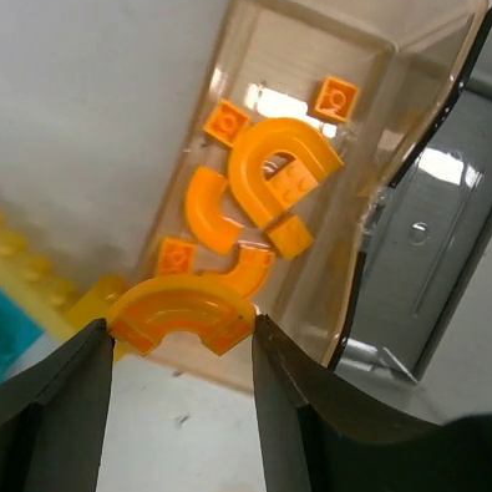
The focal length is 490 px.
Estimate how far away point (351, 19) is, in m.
0.216
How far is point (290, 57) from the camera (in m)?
0.222
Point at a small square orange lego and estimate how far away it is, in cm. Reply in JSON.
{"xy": [227, 121], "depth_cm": 21.9}
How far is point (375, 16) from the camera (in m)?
0.204
